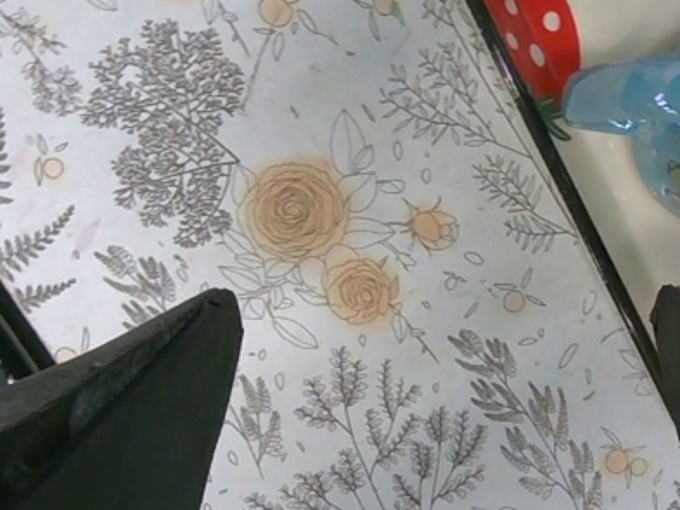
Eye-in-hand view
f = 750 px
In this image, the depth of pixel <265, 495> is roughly 321 millimetres.
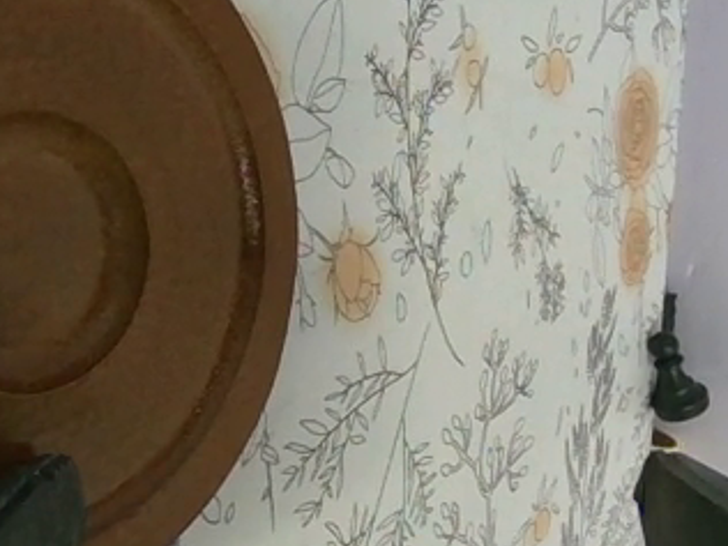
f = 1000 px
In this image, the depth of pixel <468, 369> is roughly 265 millimetres.
